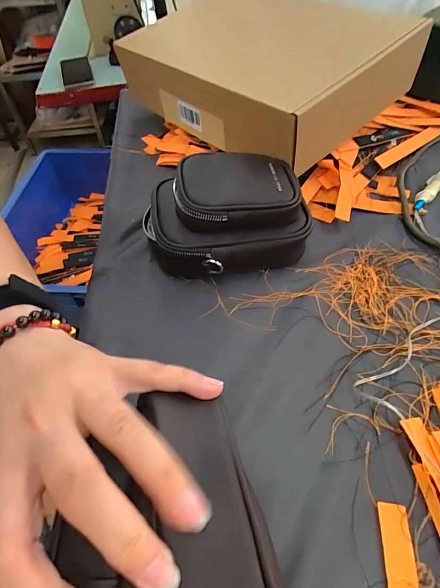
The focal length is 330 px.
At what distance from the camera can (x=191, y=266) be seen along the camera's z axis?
1.167 feet

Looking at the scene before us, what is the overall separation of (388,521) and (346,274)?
0.767ft

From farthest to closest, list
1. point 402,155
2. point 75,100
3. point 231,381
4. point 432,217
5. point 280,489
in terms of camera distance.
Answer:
point 75,100 > point 402,155 > point 432,217 > point 231,381 > point 280,489

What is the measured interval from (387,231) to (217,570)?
1.334 ft

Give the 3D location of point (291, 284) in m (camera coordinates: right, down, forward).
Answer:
(0.080, -0.010, 0.368)

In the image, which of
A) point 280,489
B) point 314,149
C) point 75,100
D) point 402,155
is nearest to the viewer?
point 280,489

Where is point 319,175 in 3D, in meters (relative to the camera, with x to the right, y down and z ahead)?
(0.134, -0.161, 0.447)

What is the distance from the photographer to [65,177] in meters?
0.886

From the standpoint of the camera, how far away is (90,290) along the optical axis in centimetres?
37.0

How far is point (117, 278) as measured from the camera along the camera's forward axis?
0.380m

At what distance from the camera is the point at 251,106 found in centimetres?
37.9

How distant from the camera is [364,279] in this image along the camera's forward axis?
1.235ft

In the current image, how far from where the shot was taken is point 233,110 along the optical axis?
40.6 cm

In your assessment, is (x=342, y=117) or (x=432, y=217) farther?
(x=432, y=217)

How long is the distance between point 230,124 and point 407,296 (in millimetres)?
309

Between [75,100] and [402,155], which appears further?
[75,100]

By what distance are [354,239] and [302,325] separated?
0.474ft

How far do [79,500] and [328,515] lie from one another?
20.4 cm

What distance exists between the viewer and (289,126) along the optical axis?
36.5 centimetres

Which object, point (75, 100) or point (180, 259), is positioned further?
point (75, 100)

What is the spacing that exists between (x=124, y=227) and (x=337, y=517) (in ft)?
1.202

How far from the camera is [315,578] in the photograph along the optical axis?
0.742 ft

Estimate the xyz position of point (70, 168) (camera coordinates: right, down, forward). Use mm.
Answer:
(-398, -334, 871)
